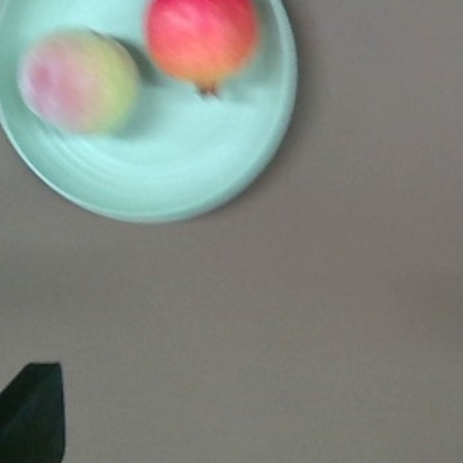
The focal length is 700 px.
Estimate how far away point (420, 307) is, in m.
0.535
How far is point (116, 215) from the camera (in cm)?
53.1
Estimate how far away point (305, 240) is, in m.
0.537
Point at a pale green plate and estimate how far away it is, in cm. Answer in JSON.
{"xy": [164, 154], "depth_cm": 53.4}
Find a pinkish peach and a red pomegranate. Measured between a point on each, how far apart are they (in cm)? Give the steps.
Pinkish peach: at (78, 83), depth ~ 48.1 cm
Red pomegranate: at (200, 27), depth ~ 45.5 cm
Offset in the image plane ~ 9.6 cm
Depth offset = 48.1 - 45.5 = 2.6 cm
Total distance = sqrt(offset in the image plane**2 + depth offset**2) = sqrt(9.6**2 + 2.6**2) = 9.9 cm
